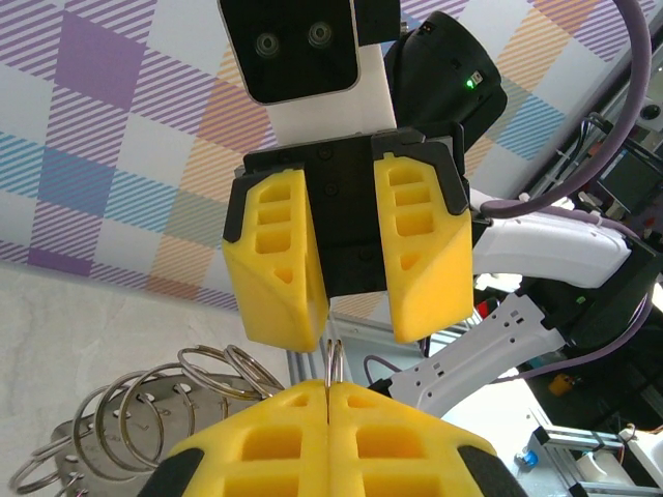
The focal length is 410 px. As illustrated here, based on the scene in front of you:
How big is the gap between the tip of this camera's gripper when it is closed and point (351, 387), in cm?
1.1

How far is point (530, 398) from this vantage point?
0.920 m

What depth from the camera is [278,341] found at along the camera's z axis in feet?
0.365

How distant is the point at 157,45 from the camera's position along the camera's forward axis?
0.496 m

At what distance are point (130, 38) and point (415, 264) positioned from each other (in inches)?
20.88

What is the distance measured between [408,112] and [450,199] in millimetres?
120

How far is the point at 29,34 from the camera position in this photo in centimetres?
46.4

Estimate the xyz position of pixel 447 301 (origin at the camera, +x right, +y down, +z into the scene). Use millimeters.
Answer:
(32, 14, 106)

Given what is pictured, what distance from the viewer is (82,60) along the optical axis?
489 millimetres

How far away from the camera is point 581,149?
644 mm

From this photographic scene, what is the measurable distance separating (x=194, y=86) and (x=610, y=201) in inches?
24.05

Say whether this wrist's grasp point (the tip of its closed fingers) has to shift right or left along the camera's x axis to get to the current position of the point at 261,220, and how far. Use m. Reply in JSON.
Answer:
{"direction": "left", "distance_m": 0.021}

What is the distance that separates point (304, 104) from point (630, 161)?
57.8 cm

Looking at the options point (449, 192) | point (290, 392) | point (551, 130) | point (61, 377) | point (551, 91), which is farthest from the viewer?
point (551, 130)

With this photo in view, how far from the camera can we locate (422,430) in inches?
2.70

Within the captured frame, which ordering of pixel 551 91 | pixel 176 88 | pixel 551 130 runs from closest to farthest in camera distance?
pixel 176 88, pixel 551 91, pixel 551 130

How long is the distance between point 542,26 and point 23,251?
2.736ft

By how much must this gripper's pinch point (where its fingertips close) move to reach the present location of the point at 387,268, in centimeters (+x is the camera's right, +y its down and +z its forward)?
(1.5, -3.0, 1.0)

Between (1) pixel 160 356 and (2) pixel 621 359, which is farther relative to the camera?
(2) pixel 621 359

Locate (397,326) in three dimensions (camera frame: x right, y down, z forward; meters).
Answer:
(0.017, 0.018, 0.097)

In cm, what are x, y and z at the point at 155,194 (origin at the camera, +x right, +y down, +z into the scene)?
(-25.5, -8.4, 60.9)

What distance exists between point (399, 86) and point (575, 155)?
56.4cm

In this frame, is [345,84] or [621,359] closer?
[345,84]

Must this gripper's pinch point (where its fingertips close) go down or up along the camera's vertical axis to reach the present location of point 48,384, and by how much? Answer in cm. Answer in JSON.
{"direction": "down", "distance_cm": 11.9}

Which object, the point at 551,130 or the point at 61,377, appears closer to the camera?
the point at 61,377

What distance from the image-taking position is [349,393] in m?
0.083

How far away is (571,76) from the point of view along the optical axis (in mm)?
619
